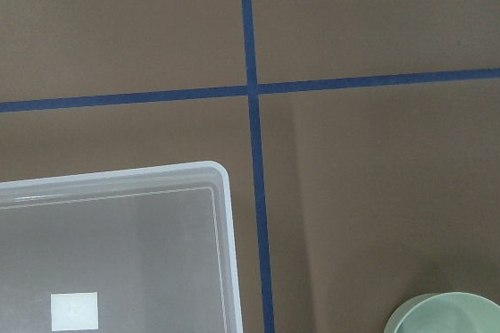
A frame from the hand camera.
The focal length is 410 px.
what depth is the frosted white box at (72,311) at 15.8 in.
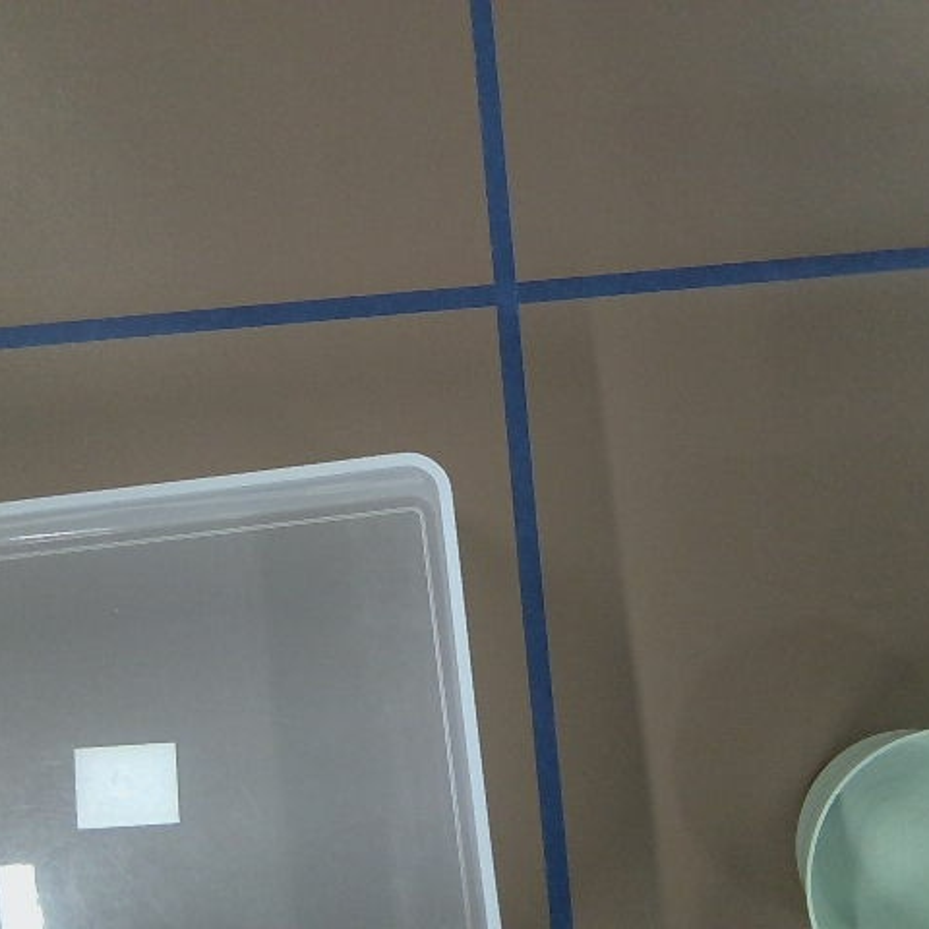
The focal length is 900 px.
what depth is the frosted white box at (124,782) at 15.8 in.
